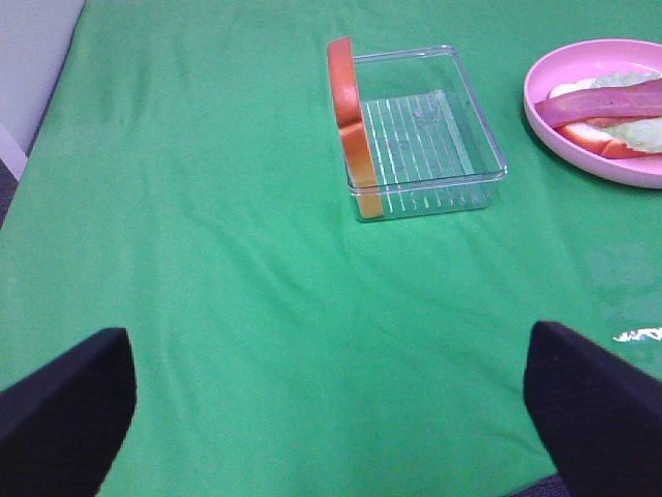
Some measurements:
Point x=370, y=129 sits 21.1 in from the camera.
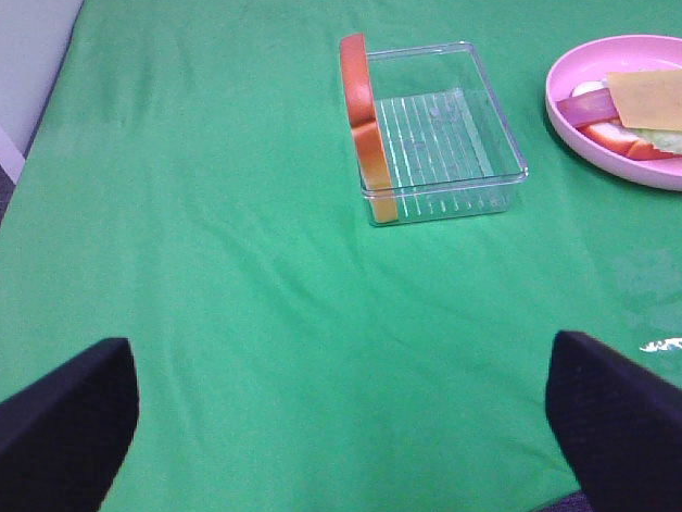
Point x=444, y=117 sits 21.2 in from the camera.
